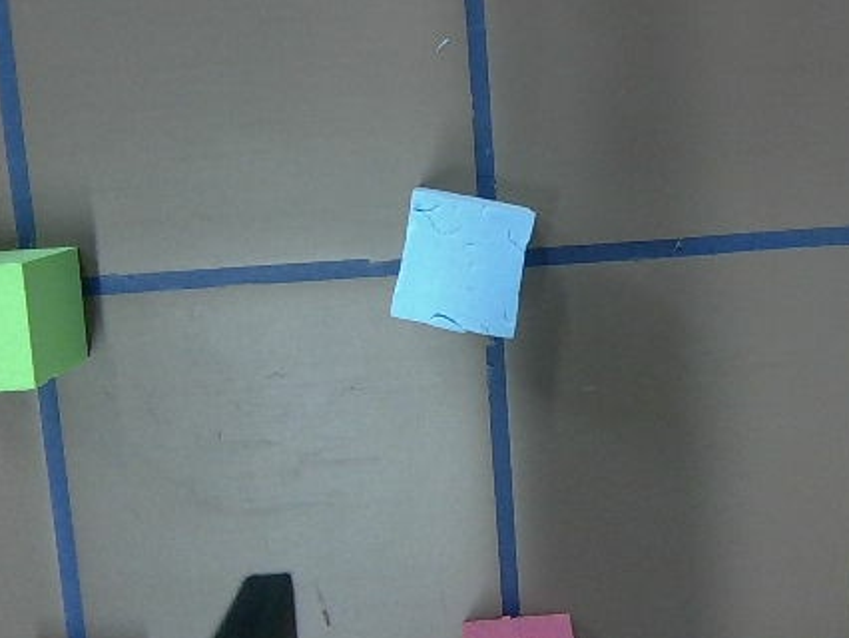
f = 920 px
Along where the gripper points, the separation between its tips and the pale sky-blue foam cube is 0.275 metres.
In the wrist camera image, the vertical offset of the pale sky-blue foam cube from the gripper's pointing line is 0.033 metres up.
The left-right offset of the pale sky-blue foam cube with respect to the end effector is 0.031 metres to the left.
